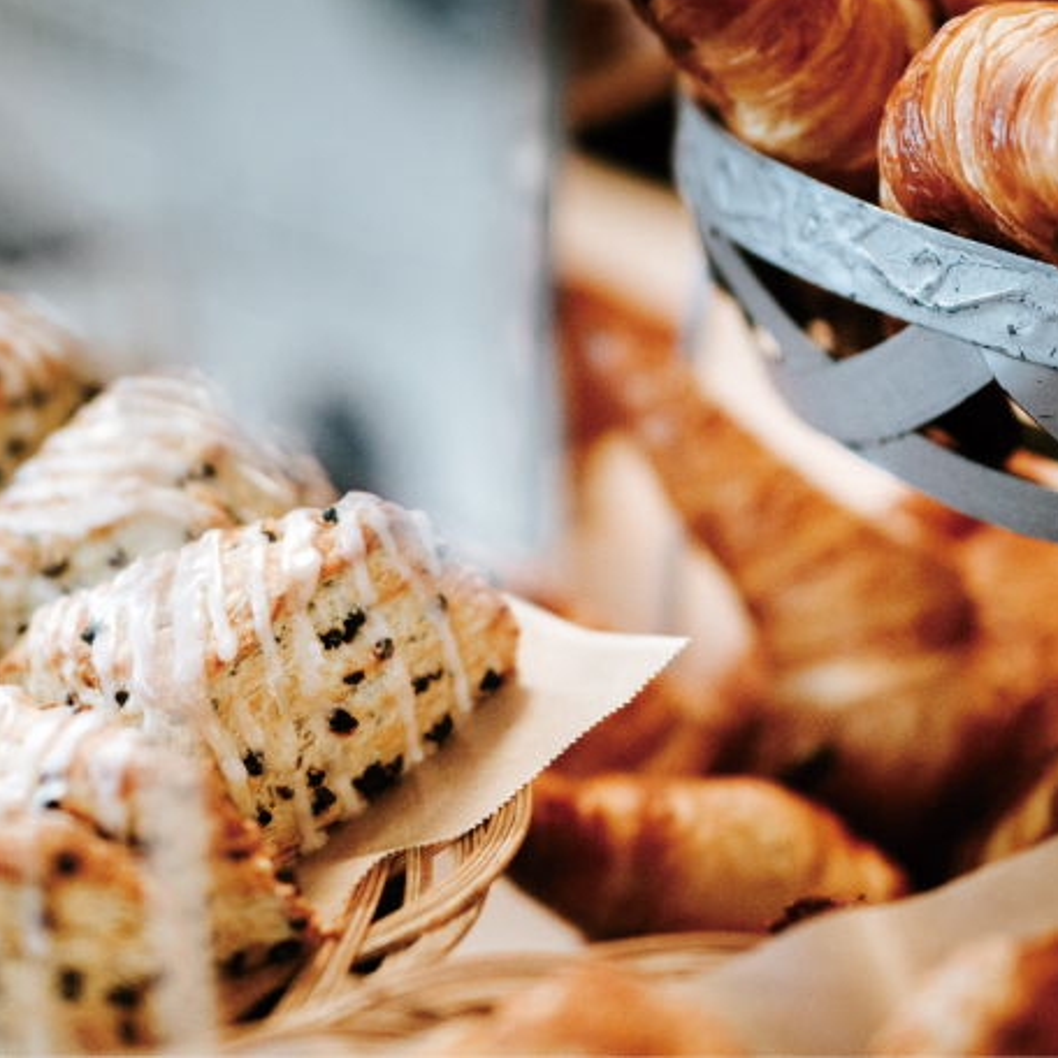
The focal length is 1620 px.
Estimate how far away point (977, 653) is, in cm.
50.6
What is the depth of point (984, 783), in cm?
47.9
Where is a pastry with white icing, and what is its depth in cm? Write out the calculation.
Location: (286, 669)
Edges: (1, 669), (513, 648)
Size in the image = sqrt((513 - 1)**2 + (669 - 648)**2) = 512 px
Actual size ~ 11.9 cm
Distance from the camera = focal length * actual size / size in the image = 1620 * 11.9 / 512 = 37.7 cm
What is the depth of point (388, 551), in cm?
37.9
